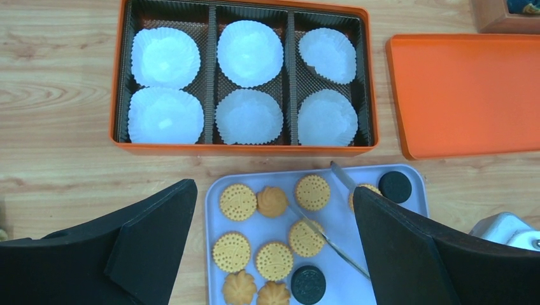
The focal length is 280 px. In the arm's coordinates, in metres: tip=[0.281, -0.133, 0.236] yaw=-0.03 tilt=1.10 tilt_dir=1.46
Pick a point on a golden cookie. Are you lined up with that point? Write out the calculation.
Golden cookie: pixel (237, 199)
Spot straight below the gripper: (250, 204)
Offset right in the picture ≈ -0.016 m
Offset up in the picture ≈ 0.006 m
Picture right, in the arm's axes = (cos(yaw), sin(yaw)) = (cos(-0.03), sin(-0.03)) = (1.000, -0.030)
Picture up, in the arm's axes = (-sin(yaw), cos(yaw)) = (0.030, 1.000)
Move = offset right × picture right + offset up × picture up = -0.016 × (1.000, -0.030) + 0.006 × (0.030, 1.000) = (-0.016, 0.006) m
Goal = tip + move = (0.281, -0.133) + (-0.016, 0.006) = (0.265, -0.127) m
Distance to move = √((-0.016)² + 0.006²) = 0.017 m
Lined up (within 0.02 m)? 0.017 < 0.02, so yes
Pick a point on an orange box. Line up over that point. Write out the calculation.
Orange box: pixel (197, 17)
Spot straight below the gripper: (250, 204)
Offset right in the picture ≈ -0.081 m
Offset up in the picture ≈ 0.249 m
Picture right, in the arm's axes = (cos(yaw), sin(yaw)) = (cos(-0.03), sin(-0.03)) = (1.000, -0.030)
Picture up, in the arm's axes = (-sin(yaw), cos(yaw)) = (0.030, 1.000)
Move = offset right × picture right + offset up × picture up = -0.081 × (1.000, -0.030) + 0.249 × (0.030, 1.000) = (-0.074, 0.251) m
Goal = tip + move = (0.281, -0.133) + (-0.074, 0.251) = (0.207, 0.118) m
Distance to move = √((-0.074)² + 0.251²) = 0.262 m
Lined up to begin with (within 0.02 m)? 0.262 ≥ 0.02, so no
